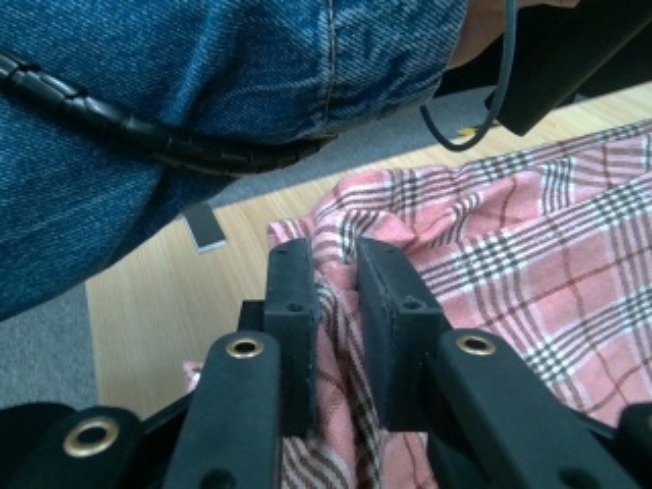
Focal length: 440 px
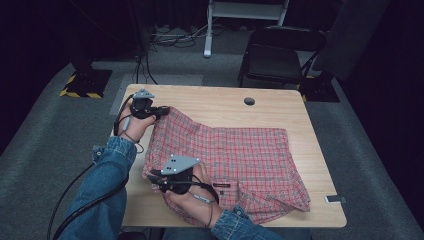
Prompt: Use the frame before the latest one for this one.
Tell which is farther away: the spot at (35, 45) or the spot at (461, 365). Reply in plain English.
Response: I think the spot at (35, 45).

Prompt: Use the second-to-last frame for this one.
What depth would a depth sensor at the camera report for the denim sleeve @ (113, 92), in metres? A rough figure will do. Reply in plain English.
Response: About 0.10 m from the camera.

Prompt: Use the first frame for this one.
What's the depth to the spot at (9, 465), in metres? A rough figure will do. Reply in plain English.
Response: It's 0.20 m away.

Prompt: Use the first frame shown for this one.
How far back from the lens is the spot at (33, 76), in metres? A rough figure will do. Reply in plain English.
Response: It's 0.09 m away.

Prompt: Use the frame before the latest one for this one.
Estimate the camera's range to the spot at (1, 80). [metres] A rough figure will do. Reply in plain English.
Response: The spot at (1, 80) sits about 0.09 m away.

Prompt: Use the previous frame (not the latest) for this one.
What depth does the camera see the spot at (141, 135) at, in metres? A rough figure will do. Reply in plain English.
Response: 0.10 m or so.

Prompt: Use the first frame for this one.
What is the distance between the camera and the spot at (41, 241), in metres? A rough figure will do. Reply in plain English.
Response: About 0.11 m from the camera.

